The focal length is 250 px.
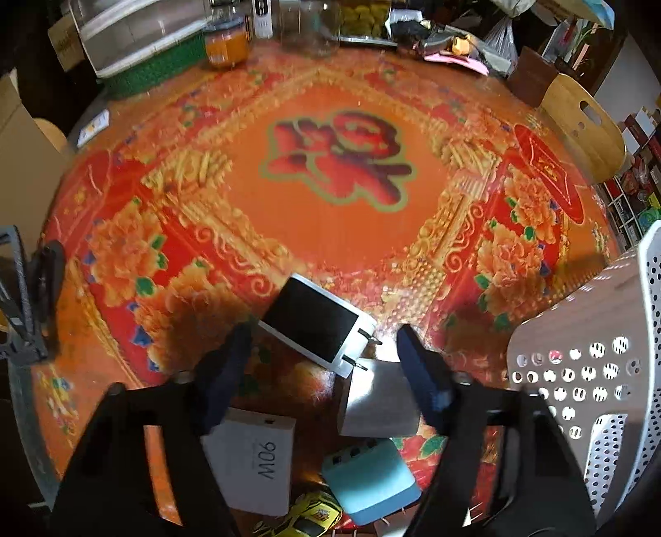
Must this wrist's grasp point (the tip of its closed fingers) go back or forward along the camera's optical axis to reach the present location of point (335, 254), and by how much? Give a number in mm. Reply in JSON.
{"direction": "forward", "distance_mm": 41}

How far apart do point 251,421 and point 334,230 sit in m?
0.13

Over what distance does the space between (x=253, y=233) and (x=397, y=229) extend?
0.10m

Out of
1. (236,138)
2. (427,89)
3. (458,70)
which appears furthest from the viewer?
(458,70)

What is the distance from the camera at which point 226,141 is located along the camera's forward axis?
209 mm

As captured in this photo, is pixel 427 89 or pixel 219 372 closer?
pixel 219 372

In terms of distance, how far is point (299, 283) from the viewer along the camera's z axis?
0.365ft

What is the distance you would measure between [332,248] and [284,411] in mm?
110

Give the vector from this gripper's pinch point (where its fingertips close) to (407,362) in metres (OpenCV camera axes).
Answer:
(0.036, 0.009, -0.033)

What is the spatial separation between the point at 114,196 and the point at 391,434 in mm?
297

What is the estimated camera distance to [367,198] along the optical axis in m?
0.19

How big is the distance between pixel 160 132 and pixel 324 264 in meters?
0.24

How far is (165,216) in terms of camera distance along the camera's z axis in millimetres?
177

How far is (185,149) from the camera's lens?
0.21 m

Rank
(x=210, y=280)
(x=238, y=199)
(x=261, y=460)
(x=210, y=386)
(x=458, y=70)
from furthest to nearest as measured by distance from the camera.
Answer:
(x=458, y=70)
(x=238, y=199)
(x=210, y=280)
(x=261, y=460)
(x=210, y=386)

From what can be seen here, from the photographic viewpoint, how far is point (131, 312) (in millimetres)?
147

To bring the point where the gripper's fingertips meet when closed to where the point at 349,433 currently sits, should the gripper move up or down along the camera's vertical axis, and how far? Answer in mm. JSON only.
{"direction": "down", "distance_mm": 52}

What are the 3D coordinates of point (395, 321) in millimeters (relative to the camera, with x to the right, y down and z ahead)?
(46, 40, 156)

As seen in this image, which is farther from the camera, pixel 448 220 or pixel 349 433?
pixel 448 220

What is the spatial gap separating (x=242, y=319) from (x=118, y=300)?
109 mm

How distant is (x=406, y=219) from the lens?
18.4 centimetres

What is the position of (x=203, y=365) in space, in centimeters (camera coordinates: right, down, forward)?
(-4.3, 3.8, 7.8)

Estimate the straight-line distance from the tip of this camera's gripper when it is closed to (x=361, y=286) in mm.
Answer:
45

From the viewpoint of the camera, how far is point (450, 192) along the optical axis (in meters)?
0.20

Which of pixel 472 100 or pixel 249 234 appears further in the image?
pixel 472 100

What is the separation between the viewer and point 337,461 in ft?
0.34

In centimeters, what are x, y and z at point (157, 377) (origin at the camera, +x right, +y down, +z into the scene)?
(-11.3, 8.1, 13.2)
